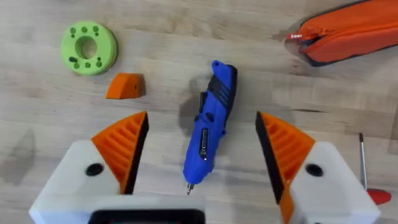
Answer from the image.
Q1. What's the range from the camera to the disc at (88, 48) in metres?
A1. about 0.389m

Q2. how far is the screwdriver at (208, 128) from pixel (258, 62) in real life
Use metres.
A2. about 0.142m

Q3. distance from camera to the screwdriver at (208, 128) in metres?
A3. about 0.356m

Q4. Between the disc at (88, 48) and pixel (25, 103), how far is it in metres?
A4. about 0.154m

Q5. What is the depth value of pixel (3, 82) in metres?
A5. about 0.400m

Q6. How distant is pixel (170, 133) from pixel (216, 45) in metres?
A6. about 0.170m

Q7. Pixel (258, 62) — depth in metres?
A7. about 0.386m

